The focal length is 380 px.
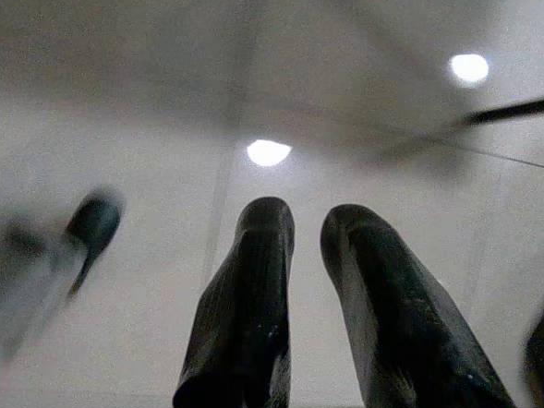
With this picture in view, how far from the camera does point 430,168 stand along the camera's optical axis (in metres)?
0.79

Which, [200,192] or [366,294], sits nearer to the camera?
[366,294]

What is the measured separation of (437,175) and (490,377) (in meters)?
0.80

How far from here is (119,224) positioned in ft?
2.09

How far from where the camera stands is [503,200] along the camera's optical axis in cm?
80.1

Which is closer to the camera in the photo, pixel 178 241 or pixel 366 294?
pixel 366 294

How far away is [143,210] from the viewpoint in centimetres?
64.6

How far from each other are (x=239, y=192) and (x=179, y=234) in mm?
128

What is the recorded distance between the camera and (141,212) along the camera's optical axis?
64.6 cm

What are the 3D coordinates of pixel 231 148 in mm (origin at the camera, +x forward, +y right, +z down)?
(662, -72, -99)

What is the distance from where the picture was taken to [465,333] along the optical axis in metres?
0.06

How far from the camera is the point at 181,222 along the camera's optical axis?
2.149ft

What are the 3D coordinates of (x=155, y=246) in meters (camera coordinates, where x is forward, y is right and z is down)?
(0.653, -0.201, 0.074)

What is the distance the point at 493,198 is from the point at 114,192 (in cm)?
76.3

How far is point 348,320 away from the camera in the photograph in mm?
81

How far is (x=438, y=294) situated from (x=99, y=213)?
62.7 centimetres

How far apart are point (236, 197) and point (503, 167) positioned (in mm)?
585

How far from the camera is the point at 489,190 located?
796 mm

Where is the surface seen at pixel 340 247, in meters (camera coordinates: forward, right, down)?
(0.083, 0.015, 0.010)

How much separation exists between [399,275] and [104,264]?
652mm
